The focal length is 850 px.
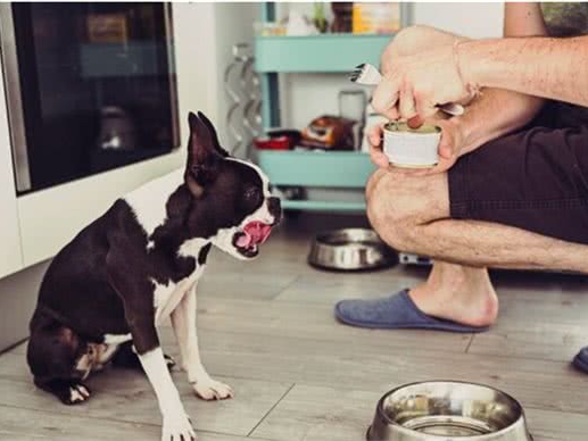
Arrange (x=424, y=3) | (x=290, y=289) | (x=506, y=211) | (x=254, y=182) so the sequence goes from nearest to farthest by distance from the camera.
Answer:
(x=254, y=182) → (x=506, y=211) → (x=290, y=289) → (x=424, y=3)

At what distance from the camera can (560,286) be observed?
2.10 metres

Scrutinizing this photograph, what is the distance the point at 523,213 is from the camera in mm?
1570

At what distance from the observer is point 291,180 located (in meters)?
2.47

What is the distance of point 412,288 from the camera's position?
2078 mm

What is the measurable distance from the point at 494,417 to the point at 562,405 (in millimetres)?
168

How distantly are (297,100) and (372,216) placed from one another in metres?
1.18

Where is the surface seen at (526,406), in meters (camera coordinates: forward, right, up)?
(1.45, 0.40, -0.32)

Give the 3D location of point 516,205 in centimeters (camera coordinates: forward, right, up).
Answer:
(157, 42, 3)

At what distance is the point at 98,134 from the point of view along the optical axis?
2.15 metres

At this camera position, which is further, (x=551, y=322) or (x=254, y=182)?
(x=551, y=322)

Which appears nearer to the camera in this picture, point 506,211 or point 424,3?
point 506,211

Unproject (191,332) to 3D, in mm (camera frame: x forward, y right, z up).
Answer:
(1504, -181, -199)

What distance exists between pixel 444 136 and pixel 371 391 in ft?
1.58

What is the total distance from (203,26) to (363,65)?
1230 mm

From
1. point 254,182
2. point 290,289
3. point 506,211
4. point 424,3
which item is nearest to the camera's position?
point 254,182

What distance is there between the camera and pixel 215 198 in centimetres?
131

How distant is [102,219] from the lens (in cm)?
146

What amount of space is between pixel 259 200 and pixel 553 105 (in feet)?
2.61

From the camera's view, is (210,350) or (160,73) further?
(160,73)

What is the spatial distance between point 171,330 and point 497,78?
932mm

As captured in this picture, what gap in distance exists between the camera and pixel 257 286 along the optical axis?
218 centimetres

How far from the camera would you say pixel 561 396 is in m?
1.49
